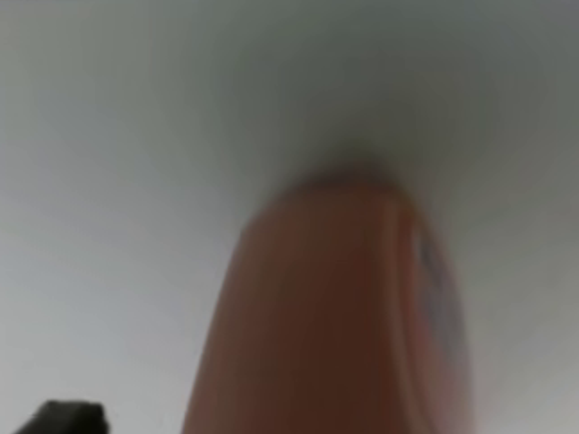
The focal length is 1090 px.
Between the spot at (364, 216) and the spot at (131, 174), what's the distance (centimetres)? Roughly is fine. 5
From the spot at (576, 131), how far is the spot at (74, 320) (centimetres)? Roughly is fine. 10
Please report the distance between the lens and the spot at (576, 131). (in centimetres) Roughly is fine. 18
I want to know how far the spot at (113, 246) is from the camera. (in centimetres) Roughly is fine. 20
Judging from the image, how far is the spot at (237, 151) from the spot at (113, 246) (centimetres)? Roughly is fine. 3
